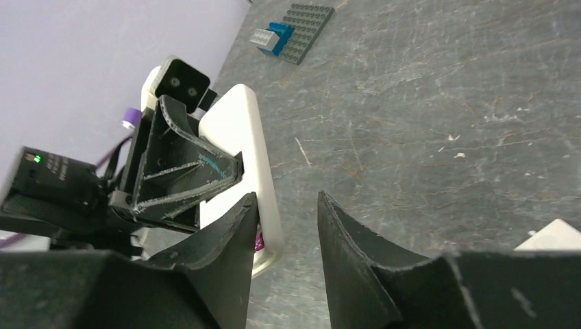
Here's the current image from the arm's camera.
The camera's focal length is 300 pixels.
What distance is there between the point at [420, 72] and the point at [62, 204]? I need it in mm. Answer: I get 439mm.
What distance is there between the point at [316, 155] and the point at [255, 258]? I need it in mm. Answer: I get 339mm.
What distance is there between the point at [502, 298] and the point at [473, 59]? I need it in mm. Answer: I get 428mm.
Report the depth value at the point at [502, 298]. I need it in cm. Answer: Roughly 3.1cm.
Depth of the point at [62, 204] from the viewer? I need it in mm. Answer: Looks like 242mm.
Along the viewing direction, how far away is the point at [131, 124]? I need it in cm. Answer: It's about 47.4cm away.
